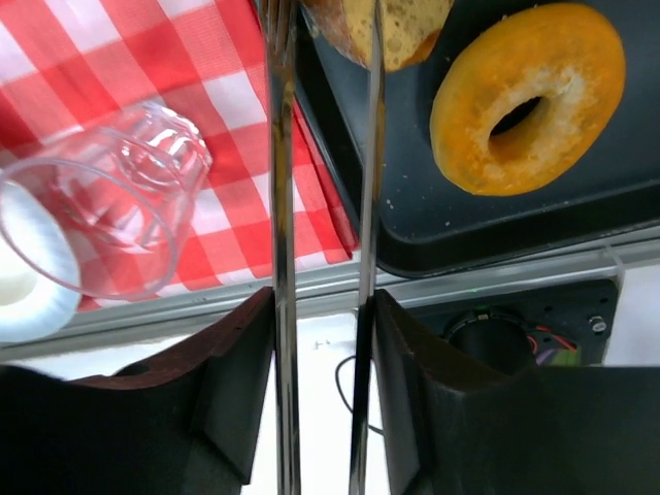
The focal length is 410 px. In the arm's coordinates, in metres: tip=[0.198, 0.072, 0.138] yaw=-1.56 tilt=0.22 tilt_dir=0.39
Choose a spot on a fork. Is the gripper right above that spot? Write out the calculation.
Fork: at (283, 210)
Going straight down, the gripper lands at: (347, 151)
Offset right in the picture ≈ -0.015 m
Offset up in the picture ≈ 0.028 m, after correcting for the viewing angle (in raw pixels, the point is below the landing spot)
Picture right, in the arm's axes = (cos(yaw), sin(yaw)) = (cos(-1.56), sin(-1.56)) = (0.011, -1.000)
Picture up, in the arm's axes = (-sin(yaw), cos(yaw)) = (1.000, 0.011)
Move = offset right × picture right + offset up × picture up = -0.015 × (0.011, -1.000) + 0.028 × (1.000, 0.011) = (0.028, 0.015) m
Target = tip + move = (0.198, 0.072) + (0.028, 0.015) = (0.226, 0.087) m
Length of the move = √(0.028² + 0.015²) = 0.032 m
Lined up (within 0.02 m)? 0.032 ≥ 0.02, so no
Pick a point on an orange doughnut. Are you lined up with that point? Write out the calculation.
Orange doughnut: at (555, 52)
Going straight down, the gripper lands at: (347, 151)
Offset right in the picture ≈ 0.094 m
Offset up in the picture ≈ 0.064 m
Picture right, in the arm's axes = (cos(yaw), sin(yaw)) = (cos(-1.56), sin(-1.56)) = (0.011, -1.000)
Picture up, in the arm's axes = (-sin(yaw), cos(yaw)) = (1.000, 0.011)
Move = offset right × picture right + offset up × picture up = 0.094 × (0.011, -1.000) + 0.064 × (1.000, 0.011) = (0.065, -0.093) m
Target = tip + move = (0.198, 0.072) + (0.065, -0.093) = (0.263, -0.021) m
Length of the move = √(0.065² + (-0.093)²) = 0.113 m
Lined up (within 0.02 m)? 0.113 ≥ 0.02, so no
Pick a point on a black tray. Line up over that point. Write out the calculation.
Black tray: at (438, 229)
Going straight down, the gripper lands at: (347, 151)
Offset right in the picture ≈ 0.064 m
Offset up in the picture ≈ -0.062 m
Picture right, in the arm's axes = (cos(yaw), sin(yaw)) = (cos(-1.56), sin(-1.56)) = (0.011, -1.000)
Picture up, in the arm's axes = (-sin(yaw), cos(yaw)) = (1.000, 0.011)
Move = offset right × picture right + offset up × picture up = 0.064 × (0.011, -1.000) + (-0.062) × (1.000, 0.011) = (-0.061, -0.065) m
Target = tip + move = (0.198, 0.072) + (-0.061, -0.065) = (0.137, 0.007) m
Length of the move = √((-0.061)² + (-0.065)²) = 0.089 m
Lined up to begin with (within 0.02 m)? 0.089 ≥ 0.02, so no
